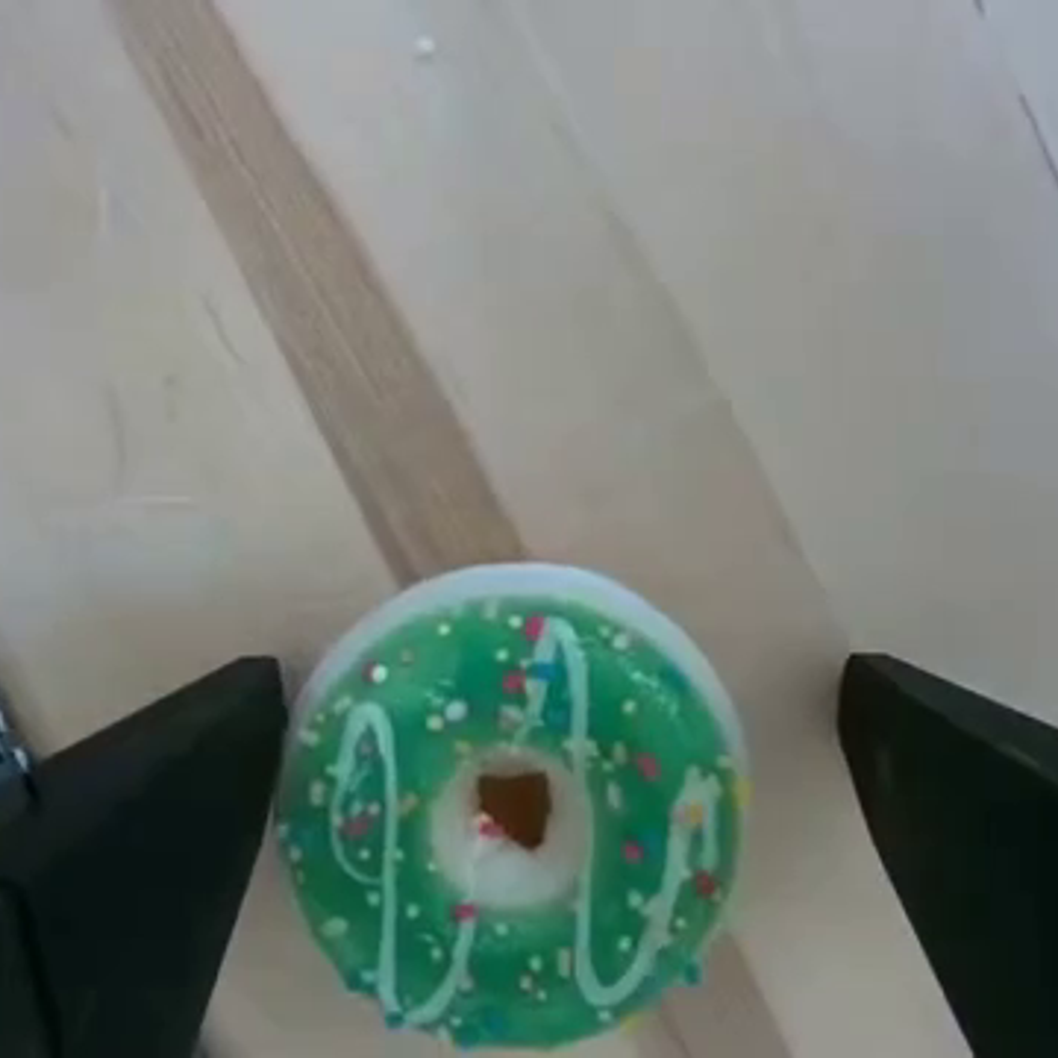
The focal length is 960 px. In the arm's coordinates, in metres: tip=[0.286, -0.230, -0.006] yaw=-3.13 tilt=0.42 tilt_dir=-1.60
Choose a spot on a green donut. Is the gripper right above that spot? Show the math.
Green donut: at (512, 800)
Spot straight below the gripper: (568, 705)
Gap right in the image ~ -0.007 m
Gap up in the image ~ -0.008 m
Image right, in the arm's axes = (cos(yaw), sin(yaw)) = (cos(-3.13), sin(-3.13)) = (-1.000, -0.012)
Image up, in the arm's axes = (-sin(yaw), cos(yaw)) = (0.012, -1.000)
Move = gap right * image right + gap up * image up = -0.007 * (-1.000, -0.012) + (-0.008) * (0.012, -1.000) = (0.007, 0.008) m
New position = tip + move = (0.286, -0.230) + (0.007, 0.008) = (0.293, -0.222) m
Length of the move = sqrt(0.007**2 + 0.008**2) = 0.011 m
Lined up (within 0.02 m)? 0.011 < 0.02, so yes
